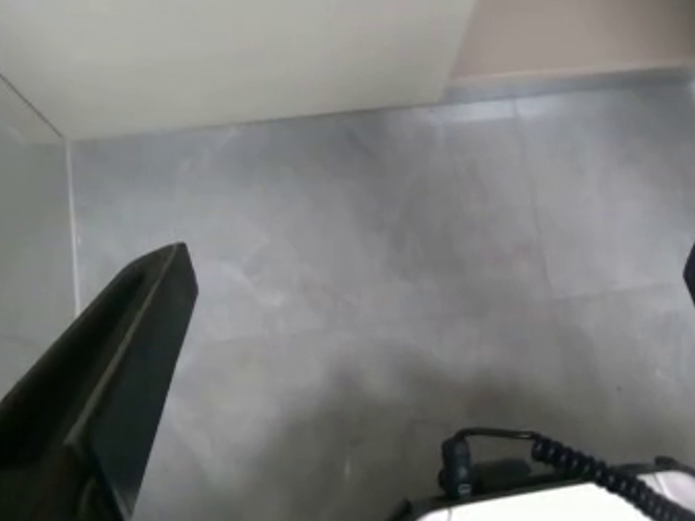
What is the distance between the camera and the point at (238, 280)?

790 millimeters

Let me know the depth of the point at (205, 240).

797 millimeters

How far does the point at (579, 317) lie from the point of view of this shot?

808 millimeters

